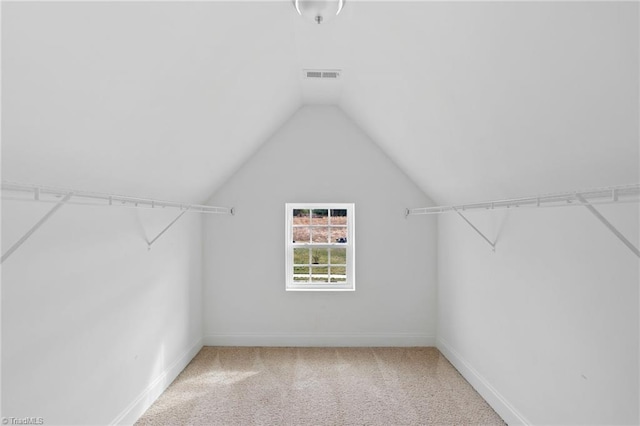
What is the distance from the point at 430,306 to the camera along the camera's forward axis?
14.1 feet

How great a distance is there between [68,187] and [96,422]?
1433mm

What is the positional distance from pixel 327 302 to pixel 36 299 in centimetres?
298

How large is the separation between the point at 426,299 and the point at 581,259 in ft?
8.05

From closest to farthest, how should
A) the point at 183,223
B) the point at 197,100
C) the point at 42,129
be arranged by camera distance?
the point at 42,129 → the point at 197,100 → the point at 183,223

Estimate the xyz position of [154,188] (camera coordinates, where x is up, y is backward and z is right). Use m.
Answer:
(0.18, -2.73, -1.22)

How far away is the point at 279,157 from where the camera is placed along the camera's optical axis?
4.30 m

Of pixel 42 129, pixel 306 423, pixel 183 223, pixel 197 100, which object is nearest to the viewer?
pixel 42 129

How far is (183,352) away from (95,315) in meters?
1.63

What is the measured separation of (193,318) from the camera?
4000 mm

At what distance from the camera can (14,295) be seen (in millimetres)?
1689

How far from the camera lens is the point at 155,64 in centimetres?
163

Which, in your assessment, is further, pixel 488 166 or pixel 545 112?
pixel 488 166

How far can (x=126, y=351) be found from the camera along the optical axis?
2.61m

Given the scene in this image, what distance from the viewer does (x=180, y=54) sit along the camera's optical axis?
1716 millimetres

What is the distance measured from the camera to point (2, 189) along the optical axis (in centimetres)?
146

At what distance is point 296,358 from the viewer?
12.9 feet

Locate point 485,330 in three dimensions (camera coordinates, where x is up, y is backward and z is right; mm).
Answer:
(-965, -3057, 1359)

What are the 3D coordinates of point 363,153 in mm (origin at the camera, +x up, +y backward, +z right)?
(687, -4297, 502)

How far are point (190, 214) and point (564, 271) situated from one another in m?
3.31

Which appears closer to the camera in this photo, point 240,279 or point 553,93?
point 553,93

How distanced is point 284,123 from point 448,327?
113 inches

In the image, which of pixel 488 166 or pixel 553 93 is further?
pixel 488 166
